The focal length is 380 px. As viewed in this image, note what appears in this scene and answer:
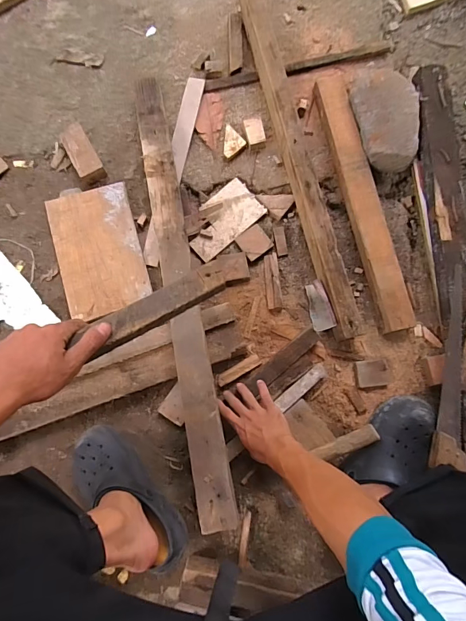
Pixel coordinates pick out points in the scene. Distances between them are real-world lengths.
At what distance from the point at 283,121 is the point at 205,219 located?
9.93 inches

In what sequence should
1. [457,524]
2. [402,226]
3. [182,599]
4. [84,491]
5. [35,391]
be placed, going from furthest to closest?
[402,226]
[84,491]
[182,599]
[457,524]
[35,391]

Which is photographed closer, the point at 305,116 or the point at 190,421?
the point at 190,421

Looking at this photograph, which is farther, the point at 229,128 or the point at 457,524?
the point at 229,128

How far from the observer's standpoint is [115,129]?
0.834 meters

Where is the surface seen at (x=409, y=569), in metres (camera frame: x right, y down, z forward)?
(0.145, 0.213, 0.307)

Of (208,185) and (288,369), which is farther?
(208,185)

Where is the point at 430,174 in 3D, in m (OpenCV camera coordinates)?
(0.391, -0.268, 0.771)

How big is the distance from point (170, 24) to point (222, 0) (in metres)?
0.138

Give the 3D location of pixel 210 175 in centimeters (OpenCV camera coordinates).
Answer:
(-4.8, -28.9, 82.6)

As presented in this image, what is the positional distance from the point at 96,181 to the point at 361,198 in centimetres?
55.1

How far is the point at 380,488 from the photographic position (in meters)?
0.616

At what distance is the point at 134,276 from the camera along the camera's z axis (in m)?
0.772

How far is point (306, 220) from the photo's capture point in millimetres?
779

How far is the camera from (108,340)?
41.6cm

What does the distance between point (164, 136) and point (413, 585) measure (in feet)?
2.627

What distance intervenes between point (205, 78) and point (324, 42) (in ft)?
0.949

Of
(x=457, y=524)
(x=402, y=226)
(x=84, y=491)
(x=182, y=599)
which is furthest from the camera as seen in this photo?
(x=402, y=226)

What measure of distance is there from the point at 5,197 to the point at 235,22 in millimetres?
643

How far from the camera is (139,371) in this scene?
0.714 m

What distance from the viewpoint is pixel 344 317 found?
2.376 ft

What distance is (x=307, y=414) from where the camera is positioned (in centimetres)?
70.4

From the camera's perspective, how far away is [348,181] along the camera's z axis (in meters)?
0.791
